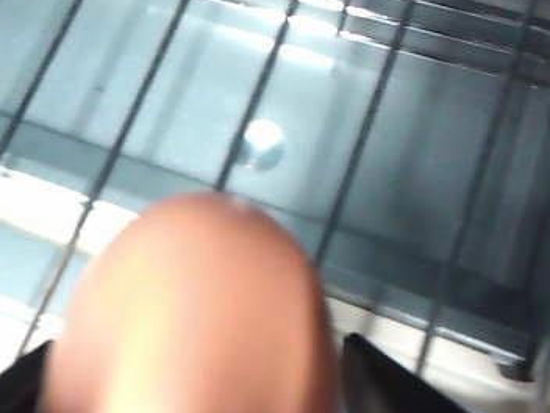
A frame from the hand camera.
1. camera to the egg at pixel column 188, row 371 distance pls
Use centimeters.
8.7
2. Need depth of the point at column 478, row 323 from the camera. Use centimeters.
18.2
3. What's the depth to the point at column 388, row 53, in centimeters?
22.6
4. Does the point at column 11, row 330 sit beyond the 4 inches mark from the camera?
Yes
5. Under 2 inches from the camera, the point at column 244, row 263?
No
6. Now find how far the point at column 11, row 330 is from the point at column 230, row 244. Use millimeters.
127
